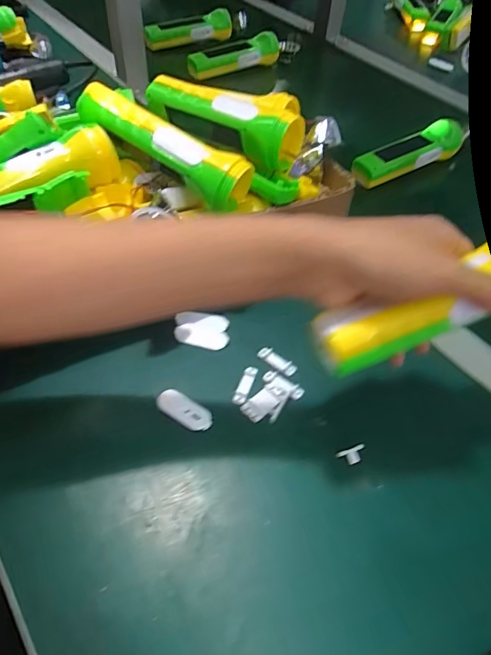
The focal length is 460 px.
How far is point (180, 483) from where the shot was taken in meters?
0.351

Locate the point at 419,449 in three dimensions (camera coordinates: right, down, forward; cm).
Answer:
(14.1, 9.9, 37.1)

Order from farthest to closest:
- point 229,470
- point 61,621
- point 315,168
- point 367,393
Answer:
point 315,168, point 367,393, point 229,470, point 61,621

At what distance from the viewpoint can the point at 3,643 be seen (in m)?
0.404

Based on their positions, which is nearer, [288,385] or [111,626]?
[111,626]

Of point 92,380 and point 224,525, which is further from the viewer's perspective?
point 92,380

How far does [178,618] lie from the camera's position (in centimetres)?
29.8

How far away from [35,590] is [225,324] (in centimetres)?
25.7

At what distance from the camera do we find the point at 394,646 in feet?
0.933

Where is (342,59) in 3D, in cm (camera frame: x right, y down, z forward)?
(20.9, -57.9, 99.0)

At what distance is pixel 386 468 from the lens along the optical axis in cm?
36.3

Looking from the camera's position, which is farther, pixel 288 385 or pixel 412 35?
pixel 412 35

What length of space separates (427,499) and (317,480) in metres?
0.083

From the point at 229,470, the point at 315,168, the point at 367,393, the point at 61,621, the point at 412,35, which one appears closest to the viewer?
the point at 61,621

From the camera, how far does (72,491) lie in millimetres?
343

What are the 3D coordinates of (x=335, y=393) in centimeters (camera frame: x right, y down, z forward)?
(7.9, 5.8, 40.2)

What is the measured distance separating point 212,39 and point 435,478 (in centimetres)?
92.8

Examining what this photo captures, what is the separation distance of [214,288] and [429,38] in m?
1.025

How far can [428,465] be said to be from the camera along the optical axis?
36.3cm

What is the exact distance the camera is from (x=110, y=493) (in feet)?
1.129

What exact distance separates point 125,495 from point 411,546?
211 mm

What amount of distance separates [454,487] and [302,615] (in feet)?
0.488

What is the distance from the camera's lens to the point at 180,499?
0.343 m
